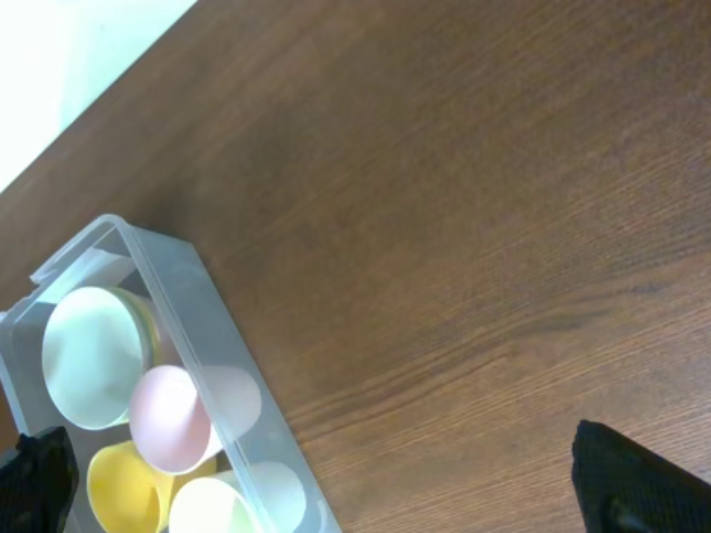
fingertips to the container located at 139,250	312 millimeters
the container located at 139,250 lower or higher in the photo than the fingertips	higher
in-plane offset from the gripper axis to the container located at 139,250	133 millimeters left / 69 millimeters down
